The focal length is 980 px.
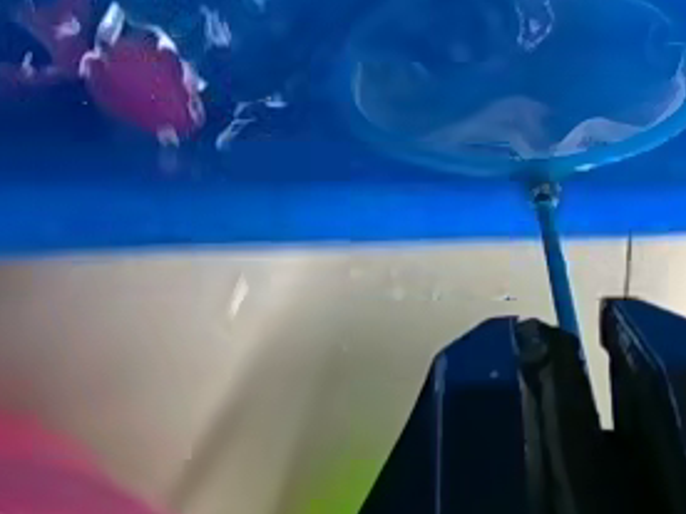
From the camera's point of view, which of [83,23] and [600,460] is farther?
[83,23]

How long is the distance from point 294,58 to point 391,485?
13.5 centimetres

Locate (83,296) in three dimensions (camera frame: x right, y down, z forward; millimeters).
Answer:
(-48, 7, 193)

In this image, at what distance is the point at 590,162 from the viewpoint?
0.17m

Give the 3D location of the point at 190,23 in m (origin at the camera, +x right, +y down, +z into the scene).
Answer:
(-0.027, -0.042, 0.183)

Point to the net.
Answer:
(530,68)

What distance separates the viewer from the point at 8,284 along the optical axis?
185mm

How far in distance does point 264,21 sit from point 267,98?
0.01m

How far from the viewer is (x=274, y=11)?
0.19 metres

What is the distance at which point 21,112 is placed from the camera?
175mm

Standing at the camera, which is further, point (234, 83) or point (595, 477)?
point (234, 83)

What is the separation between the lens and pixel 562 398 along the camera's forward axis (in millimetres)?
75

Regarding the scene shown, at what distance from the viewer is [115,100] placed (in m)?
0.18

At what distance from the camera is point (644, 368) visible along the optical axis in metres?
0.07

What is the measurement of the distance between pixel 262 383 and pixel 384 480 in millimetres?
144

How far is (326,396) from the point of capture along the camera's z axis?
216 millimetres

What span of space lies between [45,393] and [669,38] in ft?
0.45
